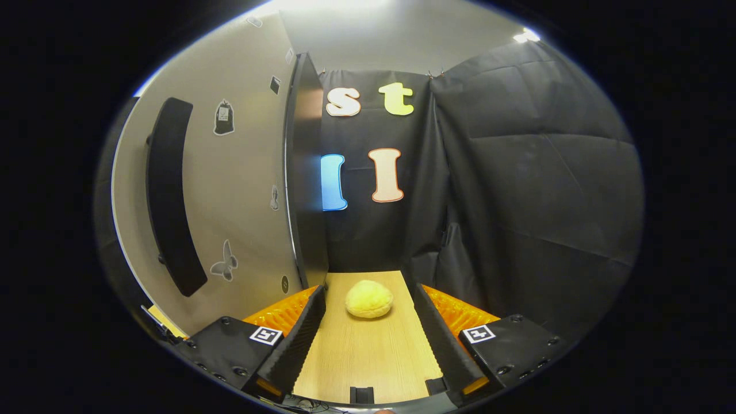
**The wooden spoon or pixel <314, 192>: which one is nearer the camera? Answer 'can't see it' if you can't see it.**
can't see it

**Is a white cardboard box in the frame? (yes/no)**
no

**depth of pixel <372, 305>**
around 488mm

